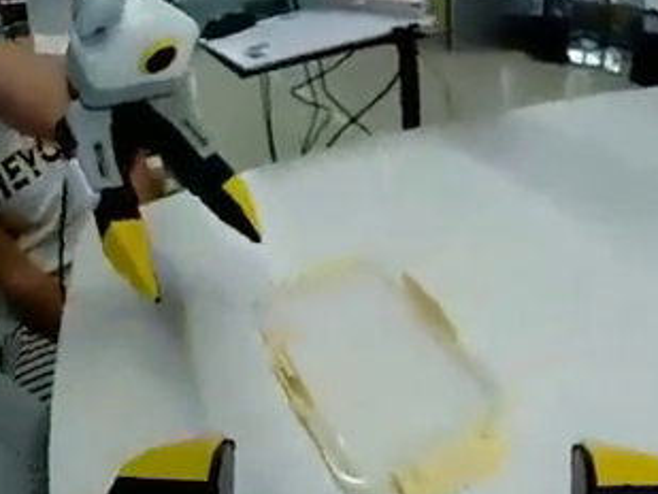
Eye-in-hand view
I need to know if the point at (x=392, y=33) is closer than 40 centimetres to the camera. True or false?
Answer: False
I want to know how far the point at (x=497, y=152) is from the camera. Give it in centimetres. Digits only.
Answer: 51.9
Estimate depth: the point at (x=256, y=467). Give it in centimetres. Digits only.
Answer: 22.7
